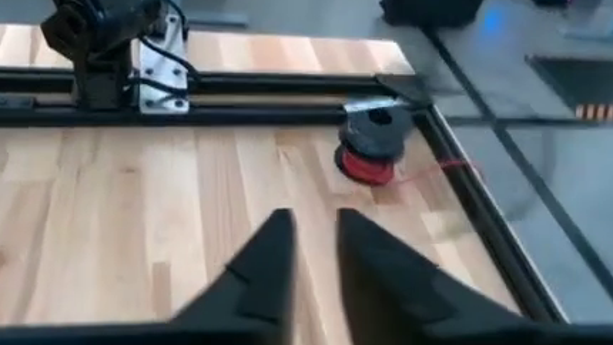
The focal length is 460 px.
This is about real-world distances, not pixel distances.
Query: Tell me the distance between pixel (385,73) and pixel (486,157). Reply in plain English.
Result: The 3D distance between pixel (385,73) and pixel (486,157) comes to 140.1cm.
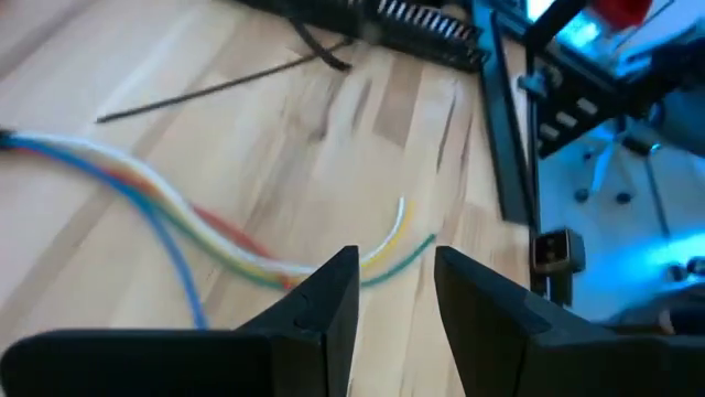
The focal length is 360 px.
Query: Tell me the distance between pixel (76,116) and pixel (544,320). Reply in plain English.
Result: The 3D distance between pixel (76,116) and pixel (544,320) comes to 34.8cm.
